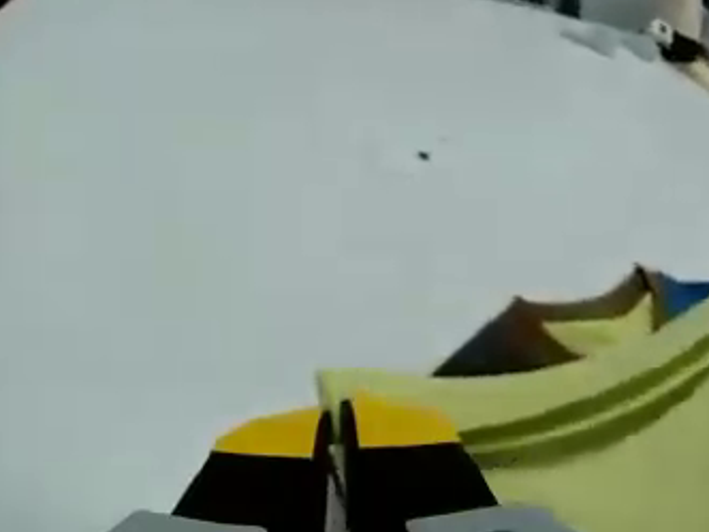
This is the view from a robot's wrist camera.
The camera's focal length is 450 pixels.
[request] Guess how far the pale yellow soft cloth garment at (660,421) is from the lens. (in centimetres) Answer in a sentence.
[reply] Looking through the camera, the pale yellow soft cloth garment at (660,421) is about 17.8 cm away.
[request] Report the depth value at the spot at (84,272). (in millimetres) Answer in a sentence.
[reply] In this image, the depth of the spot at (84,272) is roughly 199 mm.
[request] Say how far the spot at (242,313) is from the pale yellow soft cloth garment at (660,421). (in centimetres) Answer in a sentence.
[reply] As the crow flies, the spot at (242,313) to the pale yellow soft cloth garment at (660,421) is 21.2 cm.
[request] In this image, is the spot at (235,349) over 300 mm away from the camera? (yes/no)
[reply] No.
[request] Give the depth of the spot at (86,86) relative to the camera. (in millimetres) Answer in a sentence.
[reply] The spot at (86,86) sits 317 mm from the camera.
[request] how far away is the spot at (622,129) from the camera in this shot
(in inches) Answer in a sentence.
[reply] Along the camera's viewing axis, the spot at (622,129) is 17.9 in out.
